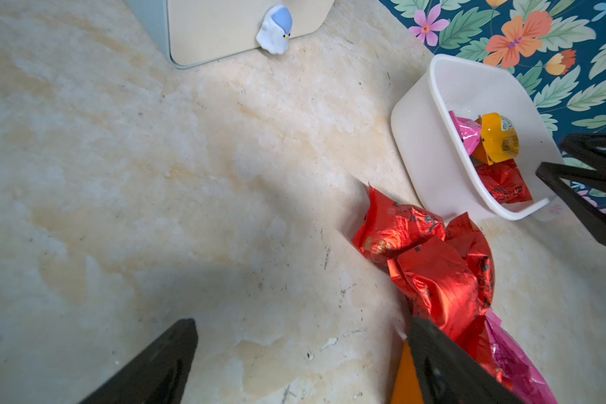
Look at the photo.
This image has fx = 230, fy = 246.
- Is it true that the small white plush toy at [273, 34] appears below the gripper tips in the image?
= no
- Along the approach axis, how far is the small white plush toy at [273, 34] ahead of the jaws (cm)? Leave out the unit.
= 16
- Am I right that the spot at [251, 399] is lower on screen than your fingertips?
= yes
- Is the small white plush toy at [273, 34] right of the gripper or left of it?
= left
